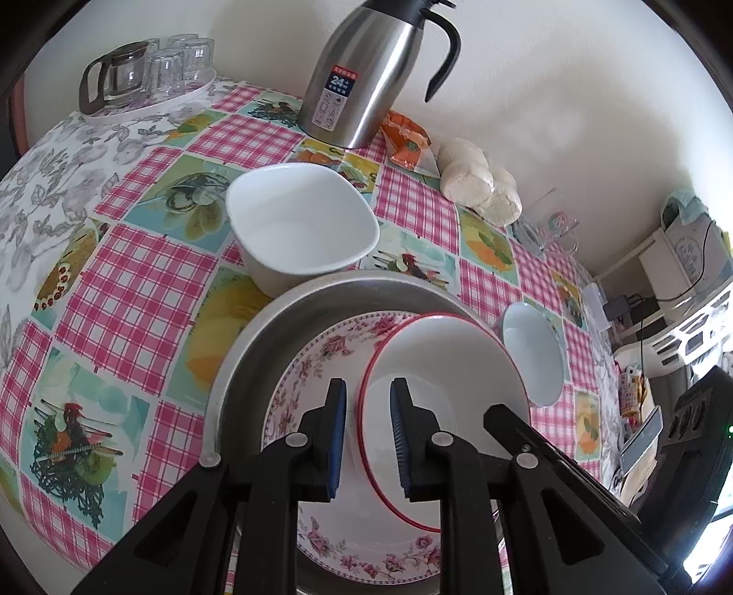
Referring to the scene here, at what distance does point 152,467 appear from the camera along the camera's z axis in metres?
0.126

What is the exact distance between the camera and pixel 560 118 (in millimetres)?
345

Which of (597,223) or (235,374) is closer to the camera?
(235,374)

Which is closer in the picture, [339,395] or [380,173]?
[339,395]

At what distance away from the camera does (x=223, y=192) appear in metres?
0.240

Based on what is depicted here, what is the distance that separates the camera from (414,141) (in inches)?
14.07

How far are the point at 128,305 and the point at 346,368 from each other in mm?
179

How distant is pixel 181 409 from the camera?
154 millimetres

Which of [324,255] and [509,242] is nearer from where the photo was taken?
[324,255]

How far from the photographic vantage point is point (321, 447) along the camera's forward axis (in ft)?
0.261

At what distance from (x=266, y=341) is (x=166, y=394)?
9.3 cm

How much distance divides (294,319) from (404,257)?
17.4 centimetres

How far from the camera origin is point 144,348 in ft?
0.514

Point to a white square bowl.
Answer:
(298, 220)

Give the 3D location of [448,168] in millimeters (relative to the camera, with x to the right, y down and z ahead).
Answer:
(122, -215, 362)

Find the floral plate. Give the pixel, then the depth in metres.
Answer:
[321,362], 0.165 metres

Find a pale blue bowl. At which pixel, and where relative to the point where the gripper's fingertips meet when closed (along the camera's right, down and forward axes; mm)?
[534,353], offset (193, 9, 147)

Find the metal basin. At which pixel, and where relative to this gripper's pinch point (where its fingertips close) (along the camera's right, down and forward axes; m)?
[275,330], offset (-0.050, -0.026, 0.021)

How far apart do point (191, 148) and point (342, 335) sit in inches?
11.75

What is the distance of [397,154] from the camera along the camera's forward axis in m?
0.350

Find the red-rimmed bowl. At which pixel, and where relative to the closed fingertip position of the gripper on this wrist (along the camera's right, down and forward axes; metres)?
(440, 366), offset (0.048, -0.002, 0.042)

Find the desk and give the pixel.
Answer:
[138, 275]

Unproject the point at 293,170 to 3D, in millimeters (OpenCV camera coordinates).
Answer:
(-60, -121, 208)
